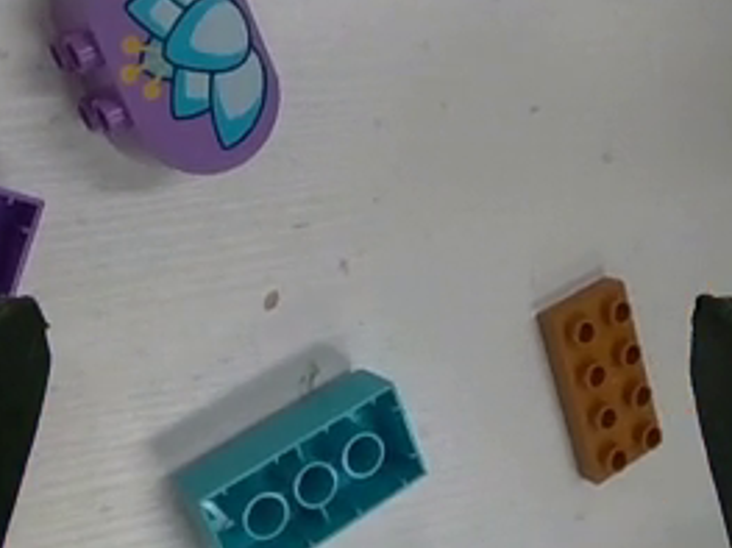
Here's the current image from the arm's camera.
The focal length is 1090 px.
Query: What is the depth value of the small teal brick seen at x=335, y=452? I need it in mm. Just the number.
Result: 301
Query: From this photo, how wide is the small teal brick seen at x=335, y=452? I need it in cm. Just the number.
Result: 3.7
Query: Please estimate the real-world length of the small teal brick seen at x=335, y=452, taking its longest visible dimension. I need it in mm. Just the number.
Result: 65
